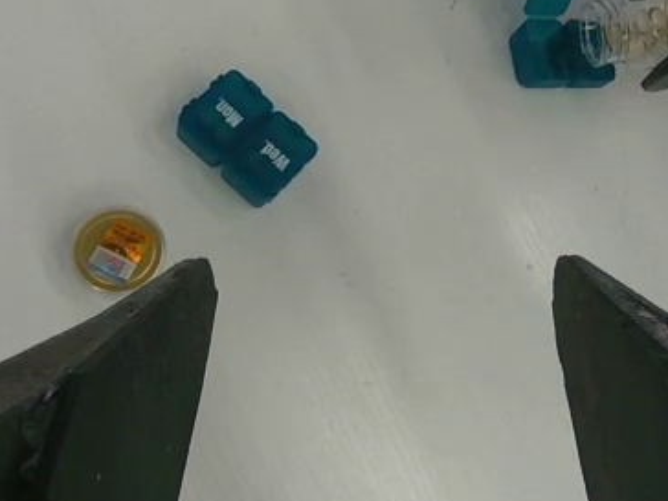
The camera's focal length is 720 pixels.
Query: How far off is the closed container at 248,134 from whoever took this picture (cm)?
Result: 33.2 centimeters
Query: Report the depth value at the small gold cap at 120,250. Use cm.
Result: 31.3 centimeters
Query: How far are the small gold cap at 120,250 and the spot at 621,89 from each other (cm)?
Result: 31.0 centimeters
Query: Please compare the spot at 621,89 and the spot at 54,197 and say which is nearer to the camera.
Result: the spot at 54,197
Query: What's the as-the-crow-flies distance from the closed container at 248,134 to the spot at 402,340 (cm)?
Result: 12.4 centimeters
